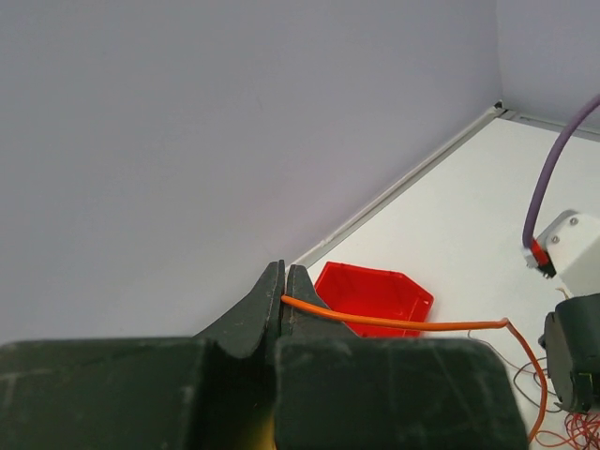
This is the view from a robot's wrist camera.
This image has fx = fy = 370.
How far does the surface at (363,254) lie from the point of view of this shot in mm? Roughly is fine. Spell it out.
seven hundred twenty-nine millimetres
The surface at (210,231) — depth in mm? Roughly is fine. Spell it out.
six hundred seventy millimetres
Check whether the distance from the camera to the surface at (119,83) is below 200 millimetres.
no
